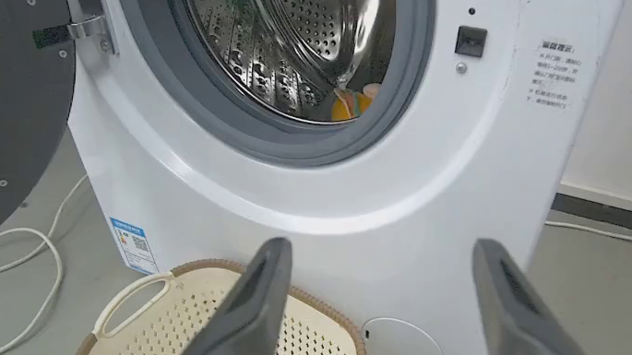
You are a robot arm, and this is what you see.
The depth of the door near (12,127) is fifty-one centimetres.
A straight line from the door near (12,127) to the spot at pixel (117,55) would be fourteen centimetres long.
Along the optical axis, the spot at pixel (25,243) lies beyond the spot at pixel (490,60) by fifty-six centimetres.
In this image, the depth of the spot at pixel (184,56) is roughly fifty-six centimetres.
The spot at pixel (28,271) and the spot at pixel (117,55) differ in depth, and the closer of them is the spot at pixel (117,55).
